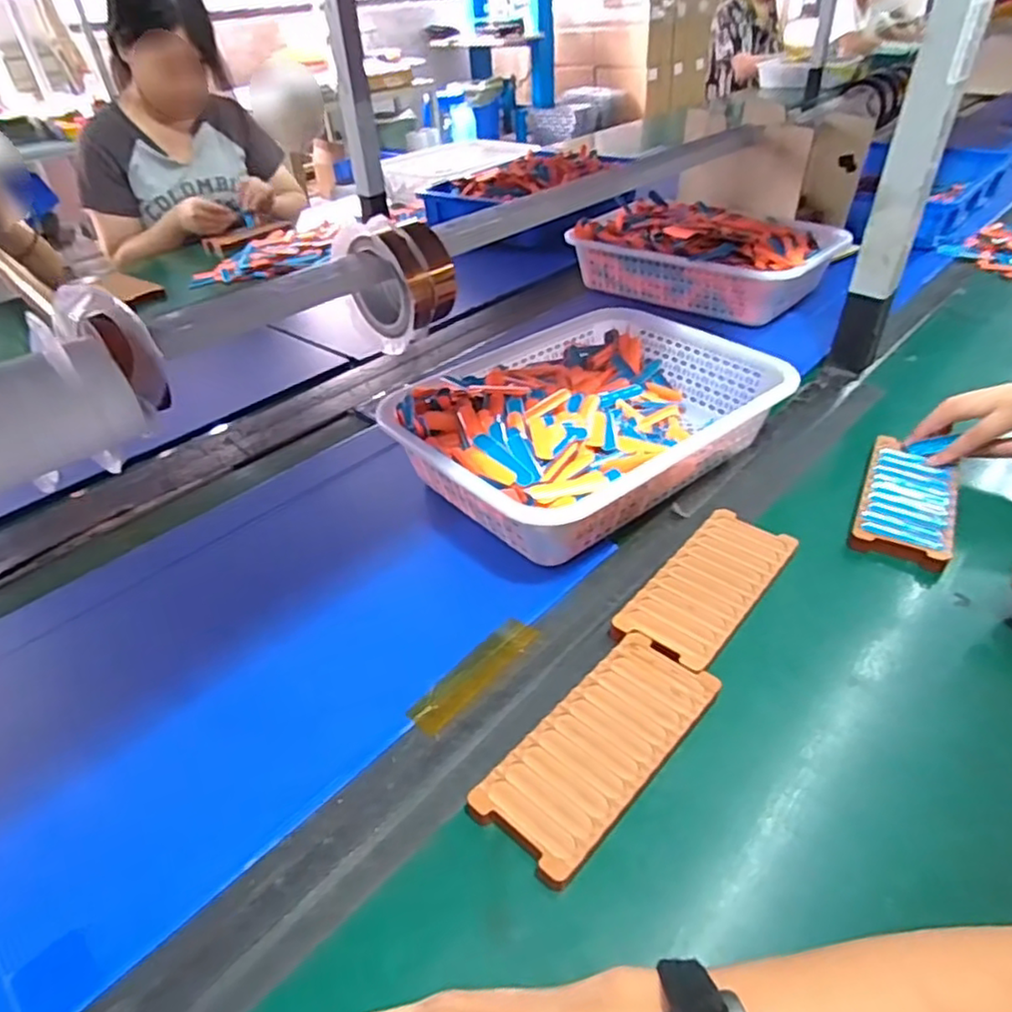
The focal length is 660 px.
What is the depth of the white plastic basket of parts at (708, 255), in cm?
99.6
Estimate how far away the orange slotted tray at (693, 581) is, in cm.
52.7
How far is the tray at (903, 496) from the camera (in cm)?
60.4
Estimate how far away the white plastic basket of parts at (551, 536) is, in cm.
65.8
